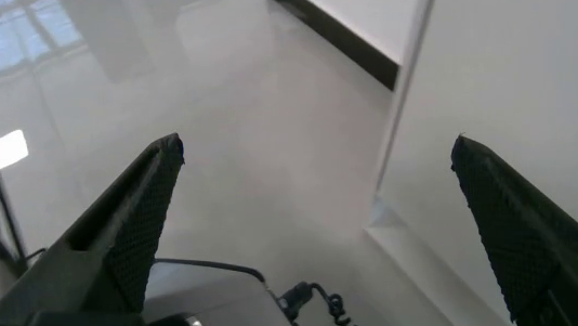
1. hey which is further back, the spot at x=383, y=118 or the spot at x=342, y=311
spot at x=383, y=118
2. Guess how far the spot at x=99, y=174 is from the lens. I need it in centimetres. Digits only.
73.5
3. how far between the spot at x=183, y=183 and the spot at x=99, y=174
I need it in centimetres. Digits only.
19.1
